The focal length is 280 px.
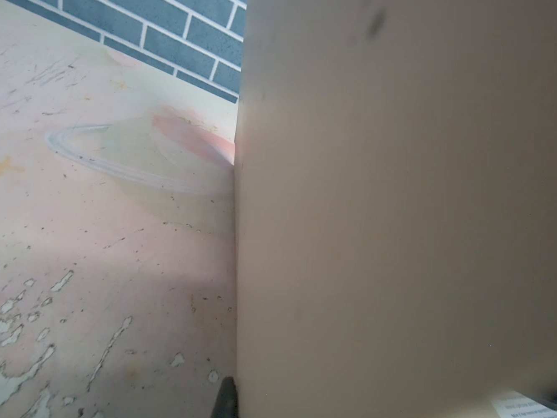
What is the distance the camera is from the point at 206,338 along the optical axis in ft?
0.571

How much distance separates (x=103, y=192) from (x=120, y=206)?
1.9cm

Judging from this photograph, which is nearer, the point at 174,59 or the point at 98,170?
the point at 98,170

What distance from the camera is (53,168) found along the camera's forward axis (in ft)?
0.663

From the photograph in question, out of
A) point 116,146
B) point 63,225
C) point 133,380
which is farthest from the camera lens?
point 116,146

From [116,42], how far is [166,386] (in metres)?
0.519

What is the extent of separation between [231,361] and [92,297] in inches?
3.73

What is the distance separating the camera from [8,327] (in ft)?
0.396

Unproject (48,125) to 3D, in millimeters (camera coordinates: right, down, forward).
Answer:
(-212, -72, 231)

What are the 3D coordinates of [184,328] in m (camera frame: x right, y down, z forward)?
(-0.062, 0.073, 0.171)

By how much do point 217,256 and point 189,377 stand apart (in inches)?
3.63

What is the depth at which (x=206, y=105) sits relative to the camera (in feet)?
1.429

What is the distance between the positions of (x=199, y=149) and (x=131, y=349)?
0.765 ft

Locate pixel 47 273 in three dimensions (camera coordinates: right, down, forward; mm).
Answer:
(-140, 36, 148)

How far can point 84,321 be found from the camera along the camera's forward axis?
142 mm

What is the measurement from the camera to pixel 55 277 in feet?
0.488

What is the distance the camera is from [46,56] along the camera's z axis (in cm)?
30.8

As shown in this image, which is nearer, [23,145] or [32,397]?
[32,397]

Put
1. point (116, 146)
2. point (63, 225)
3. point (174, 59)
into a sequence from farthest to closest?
point (174, 59)
point (116, 146)
point (63, 225)

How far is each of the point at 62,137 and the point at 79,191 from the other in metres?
0.068

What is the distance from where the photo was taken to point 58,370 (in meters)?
0.121

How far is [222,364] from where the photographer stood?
0.552 feet

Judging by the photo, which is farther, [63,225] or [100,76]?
[100,76]
